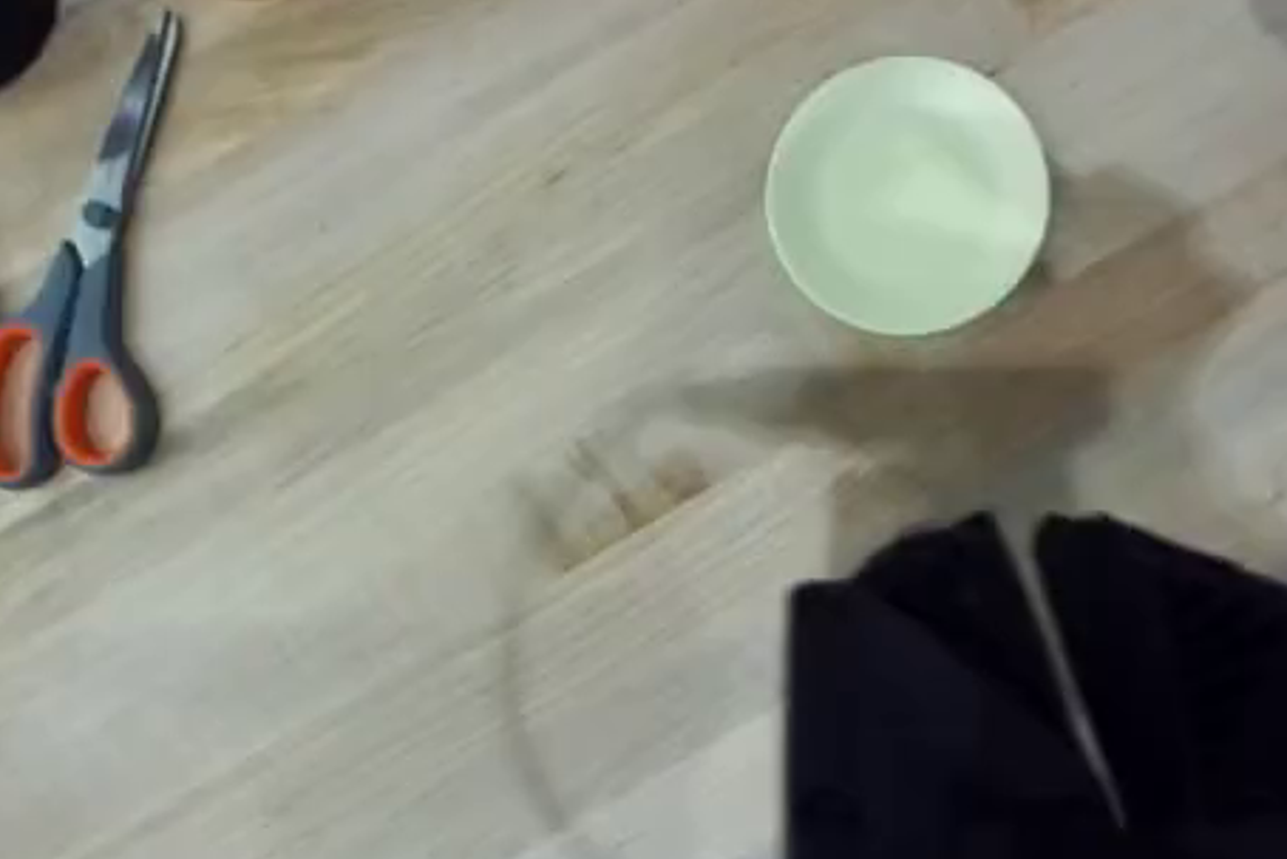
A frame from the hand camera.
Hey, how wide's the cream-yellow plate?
11.4 centimetres
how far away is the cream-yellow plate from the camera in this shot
42.3 centimetres
